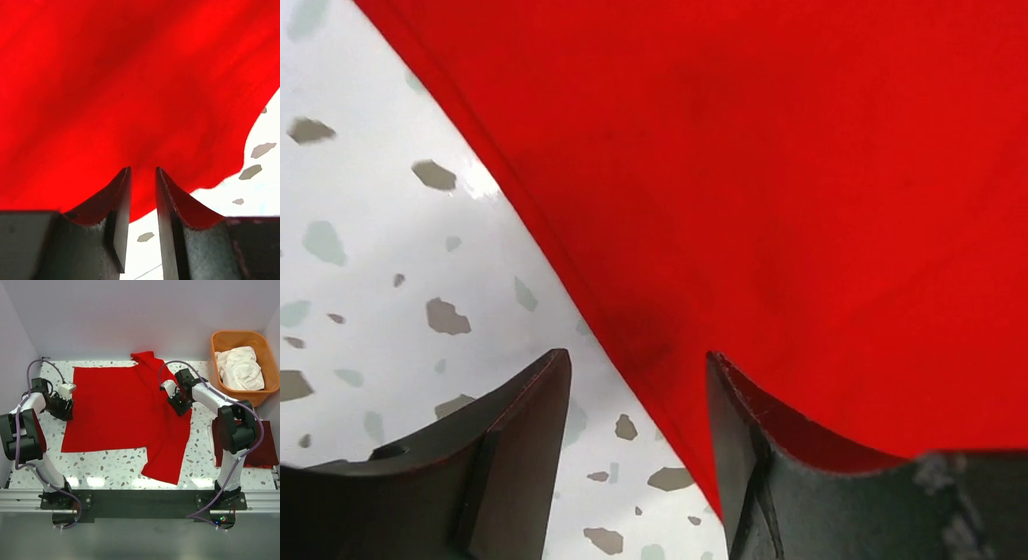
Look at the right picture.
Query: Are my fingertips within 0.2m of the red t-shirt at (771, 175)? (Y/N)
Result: Y
